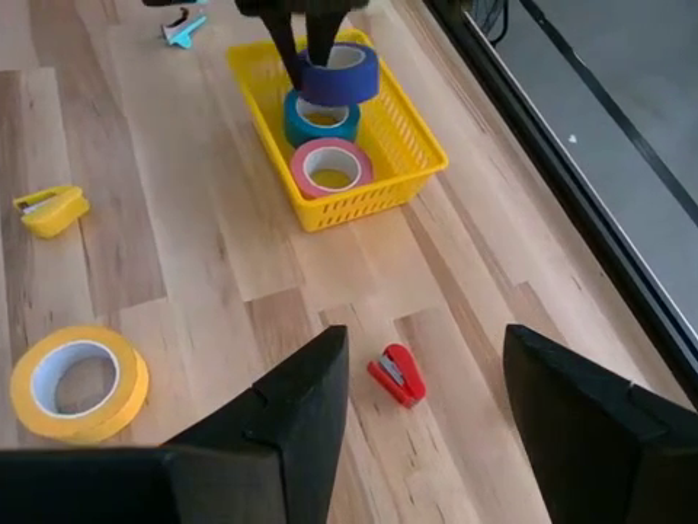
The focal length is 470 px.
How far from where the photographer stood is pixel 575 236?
37.8cm

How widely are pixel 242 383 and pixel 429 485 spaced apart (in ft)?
0.42

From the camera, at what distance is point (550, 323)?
13.22 inches

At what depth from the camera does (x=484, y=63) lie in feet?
1.48

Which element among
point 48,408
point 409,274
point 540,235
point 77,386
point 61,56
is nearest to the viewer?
point 48,408

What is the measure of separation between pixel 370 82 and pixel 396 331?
17.8cm

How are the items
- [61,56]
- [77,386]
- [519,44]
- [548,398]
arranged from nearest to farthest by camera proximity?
[548,398]
[77,386]
[61,56]
[519,44]

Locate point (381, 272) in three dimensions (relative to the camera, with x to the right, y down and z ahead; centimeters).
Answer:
(2.4, 0.8, 34.1)

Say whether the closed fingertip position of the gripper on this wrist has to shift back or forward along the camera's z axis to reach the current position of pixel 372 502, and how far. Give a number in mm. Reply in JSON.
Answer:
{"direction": "forward", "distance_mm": 159}

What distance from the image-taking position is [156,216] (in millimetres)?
342

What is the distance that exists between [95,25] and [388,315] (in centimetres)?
36.2

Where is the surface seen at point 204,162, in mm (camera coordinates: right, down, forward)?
(-110, -76, 371)

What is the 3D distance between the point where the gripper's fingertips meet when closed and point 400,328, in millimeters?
216

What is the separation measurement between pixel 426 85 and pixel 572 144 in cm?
148.6

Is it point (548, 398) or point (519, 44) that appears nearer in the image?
point (548, 398)

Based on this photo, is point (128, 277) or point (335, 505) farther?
point (128, 277)

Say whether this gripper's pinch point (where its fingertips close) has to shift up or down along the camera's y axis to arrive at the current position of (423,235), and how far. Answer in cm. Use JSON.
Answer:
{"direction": "up", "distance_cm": 4.0}

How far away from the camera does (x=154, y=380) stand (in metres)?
0.29

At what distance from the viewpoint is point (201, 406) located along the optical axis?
283 mm

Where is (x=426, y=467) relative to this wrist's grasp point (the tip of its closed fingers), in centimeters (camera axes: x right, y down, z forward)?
(2.8, 10.4, 17.1)

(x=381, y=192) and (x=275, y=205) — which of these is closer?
(x=381, y=192)

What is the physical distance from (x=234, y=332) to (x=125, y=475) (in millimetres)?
277

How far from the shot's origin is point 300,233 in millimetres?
349

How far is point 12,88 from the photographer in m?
0.38

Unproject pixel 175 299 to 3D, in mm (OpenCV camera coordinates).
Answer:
(-111, 24, 314)

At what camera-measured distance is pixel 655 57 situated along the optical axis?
81.78 inches

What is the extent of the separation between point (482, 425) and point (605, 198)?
155.7 centimetres
